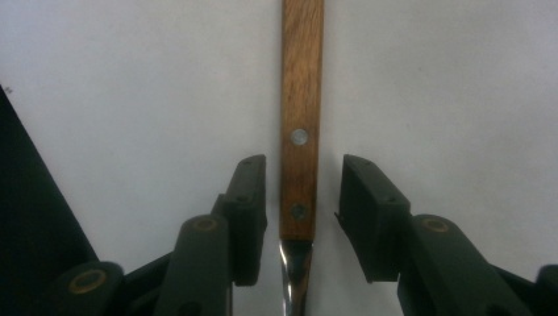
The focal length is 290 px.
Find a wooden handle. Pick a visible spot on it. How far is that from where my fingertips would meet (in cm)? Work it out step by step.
Where the fingertips would meet: pixel (301, 174), depth ~ 11.2 cm
Wooden handle: pixel (299, 36), depth ~ 10.4 cm
Ahead = object depth - fingertip depth = 10.4 - 11.2 = -0.8 cm
Right of the fingertips ~ -0.1 cm
Down from the fingertips ~ -5.1 cm
Distance = sqrt(ahead**2 + right**2 + down**2) = sqrt((-0.8)**2 + (-0.1)**2 + (-5.1)**2) = 5.2 cm
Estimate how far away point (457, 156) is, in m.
0.115
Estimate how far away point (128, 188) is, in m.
0.121
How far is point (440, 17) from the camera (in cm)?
11.5
